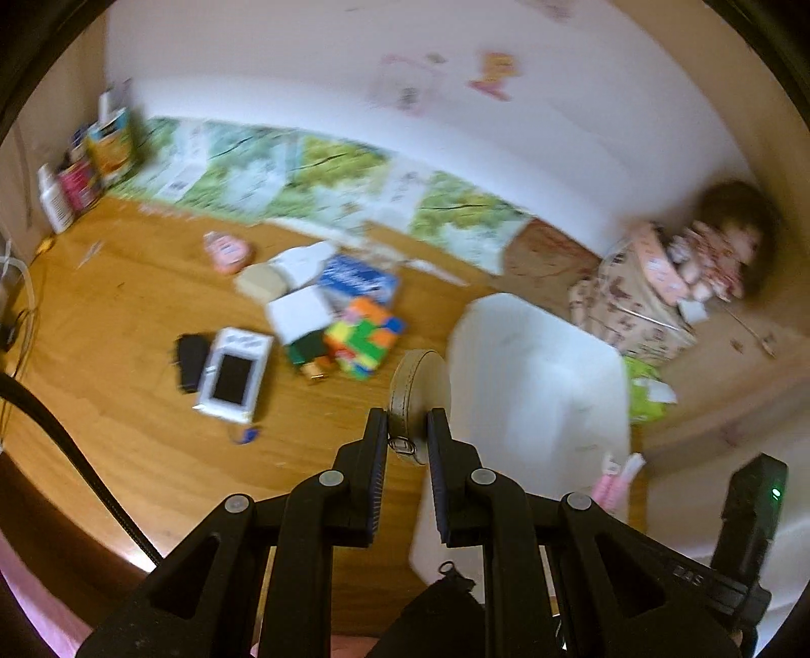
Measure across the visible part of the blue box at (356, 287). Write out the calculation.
Actual span ≈ 8.4 cm
Opposite edges: (322, 273), (390, 302)
Span in pixels = √((390 - 322)² + (302 - 273)²) = 74 px
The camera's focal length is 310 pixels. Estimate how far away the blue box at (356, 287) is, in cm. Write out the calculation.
Distance from the camera = focal length · actual span / span in pixels = 310 · 8.4 / 74 = 35.2 cm
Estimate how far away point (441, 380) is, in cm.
15.1
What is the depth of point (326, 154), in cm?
37.5
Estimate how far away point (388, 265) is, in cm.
41.0
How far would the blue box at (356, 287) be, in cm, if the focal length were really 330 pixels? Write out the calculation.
Distance from the camera = focal length · actual span / span in pixels = 330 · 8.4 / 74 = 37.5 cm
